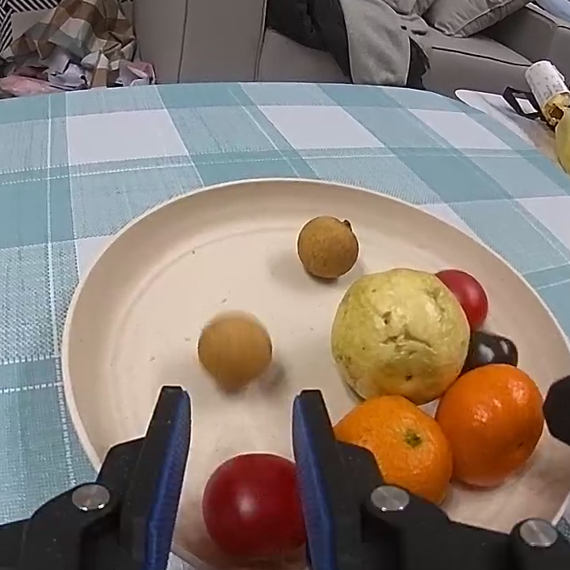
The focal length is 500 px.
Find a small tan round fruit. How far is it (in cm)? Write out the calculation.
Position in the image: (234, 348)
Edges: (210, 320), (259, 375)
Span in the image = √((259 − 210)² + (375 − 320)²) = 74 px
Real span ≈ 3.0 cm
Depth = focal length × real span ÷ span in the image = 500 × 3.0 ÷ 74 = 20.3 cm
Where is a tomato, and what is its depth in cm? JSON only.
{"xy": [252, 509], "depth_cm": 14.0}
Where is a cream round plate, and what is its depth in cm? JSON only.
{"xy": [211, 250], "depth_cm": 27.5}
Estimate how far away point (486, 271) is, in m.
0.261
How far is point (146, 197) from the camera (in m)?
0.323
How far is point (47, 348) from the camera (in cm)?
22.0
